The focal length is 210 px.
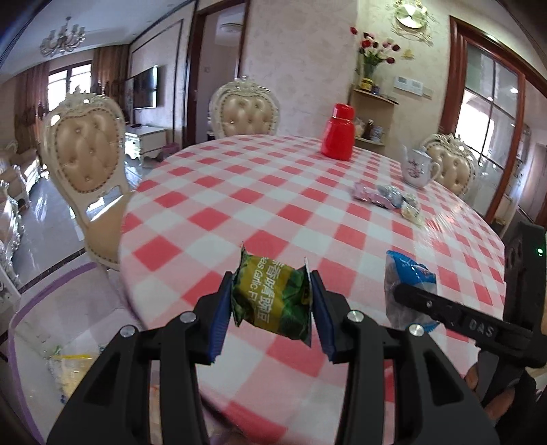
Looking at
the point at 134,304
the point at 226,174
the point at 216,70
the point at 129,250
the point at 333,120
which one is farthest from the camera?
the point at 216,70

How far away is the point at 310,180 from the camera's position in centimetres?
56.7

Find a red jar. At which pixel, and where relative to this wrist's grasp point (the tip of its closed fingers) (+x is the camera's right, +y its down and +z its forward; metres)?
(338, 132), offset (0.266, -0.408, 0.626)

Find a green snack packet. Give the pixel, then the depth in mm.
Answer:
[274, 298], 105 mm

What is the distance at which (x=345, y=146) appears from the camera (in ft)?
2.58

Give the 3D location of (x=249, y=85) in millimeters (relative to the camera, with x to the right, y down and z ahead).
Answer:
(-170, -1020, 1285)

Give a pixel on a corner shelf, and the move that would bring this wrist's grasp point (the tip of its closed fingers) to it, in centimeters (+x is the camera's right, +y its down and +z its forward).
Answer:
(373, 116), offset (80.4, -90.2, 125.4)

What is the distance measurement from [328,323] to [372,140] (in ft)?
5.55

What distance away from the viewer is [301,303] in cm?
10.6

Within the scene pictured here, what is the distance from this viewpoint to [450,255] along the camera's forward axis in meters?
0.35

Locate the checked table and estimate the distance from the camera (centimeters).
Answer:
[239, 205], 40.5 centimeters

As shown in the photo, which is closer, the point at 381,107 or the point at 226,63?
the point at 381,107

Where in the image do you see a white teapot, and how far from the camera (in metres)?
(419, 168), 0.661 metres

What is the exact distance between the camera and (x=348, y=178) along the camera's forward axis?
0.63m

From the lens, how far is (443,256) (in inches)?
13.58

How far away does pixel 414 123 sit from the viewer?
4.138 ft

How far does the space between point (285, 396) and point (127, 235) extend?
1.046 feet

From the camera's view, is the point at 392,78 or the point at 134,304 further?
the point at 392,78

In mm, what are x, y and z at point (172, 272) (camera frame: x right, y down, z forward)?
(-130, 60, 247)

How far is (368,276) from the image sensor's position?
28.4 cm

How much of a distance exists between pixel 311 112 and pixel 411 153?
3.176 ft

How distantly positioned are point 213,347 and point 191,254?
0.23 meters
